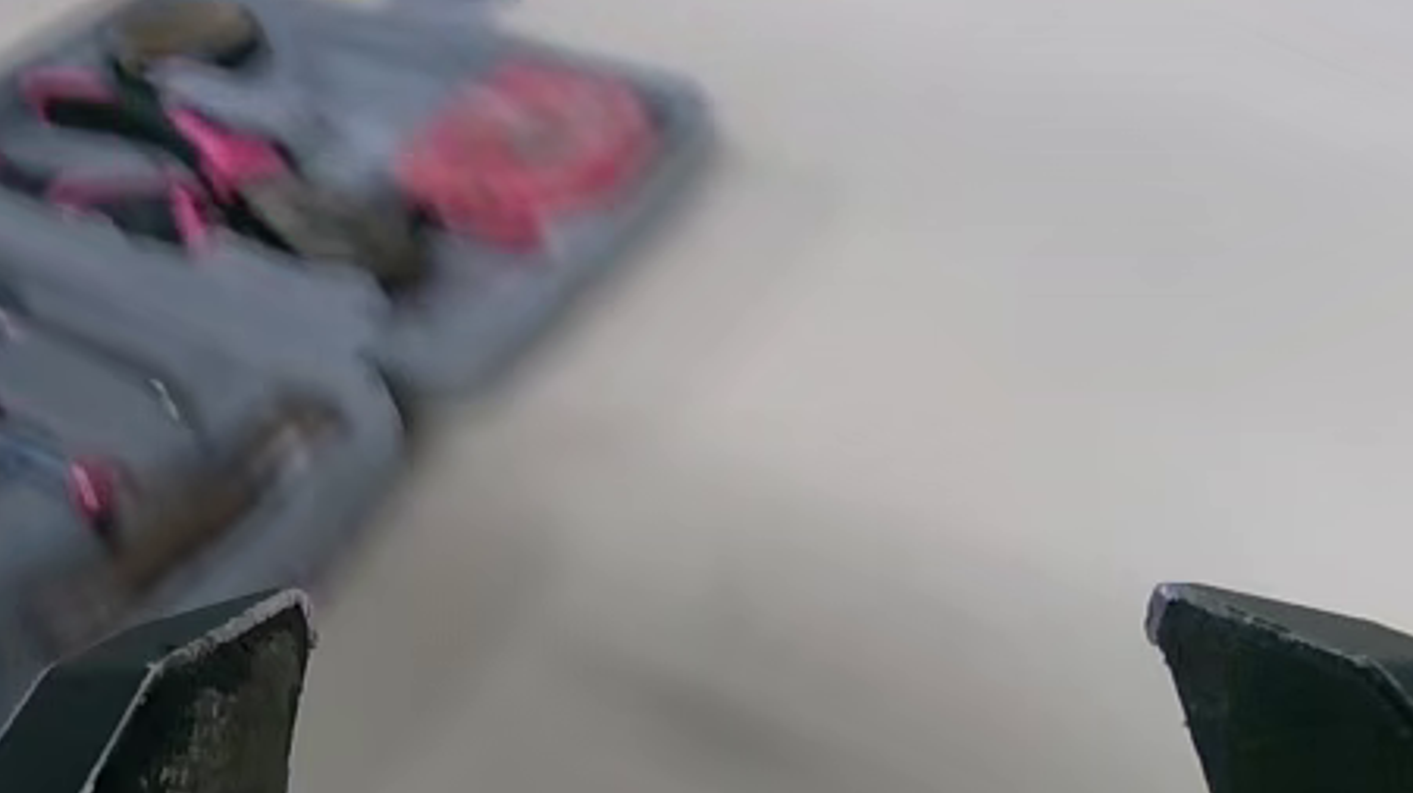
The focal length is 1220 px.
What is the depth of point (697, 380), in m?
0.253
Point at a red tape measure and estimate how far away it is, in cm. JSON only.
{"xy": [540, 145], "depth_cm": 28.5}
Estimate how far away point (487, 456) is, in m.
0.246
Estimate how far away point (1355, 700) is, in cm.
7.4
